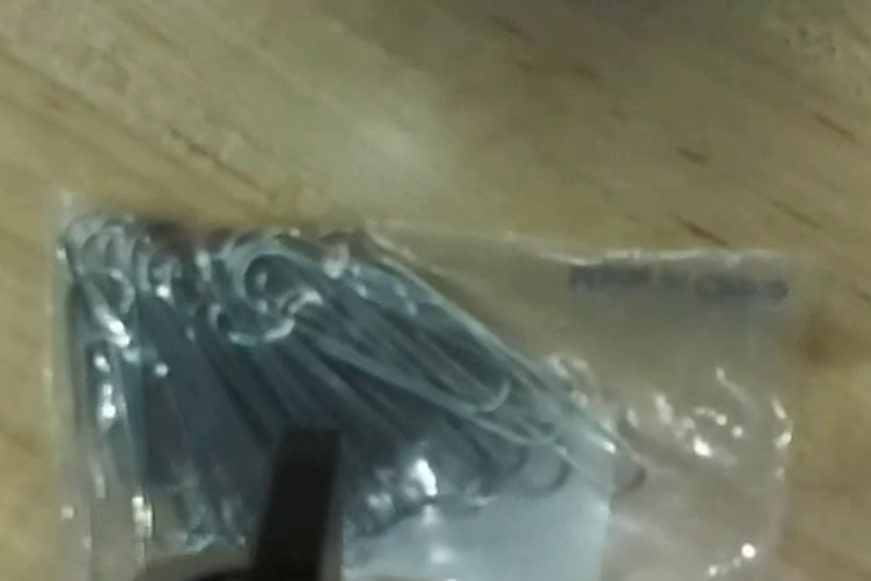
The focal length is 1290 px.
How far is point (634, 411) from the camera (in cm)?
18.1
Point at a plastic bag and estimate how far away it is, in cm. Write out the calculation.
Pixel: (541, 381)
Edges: (68, 435), (783, 483)
Span in the image = sqrt((783 - 68)**2 + (483 - 435)**2) = 717 px
Actual span ~ 10.3 cm
Depth = focal length * actual span / span in the image = 1290 * 10.3 / 717 = 18.5 cm
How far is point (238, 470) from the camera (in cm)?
18.6
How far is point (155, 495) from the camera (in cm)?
19.0
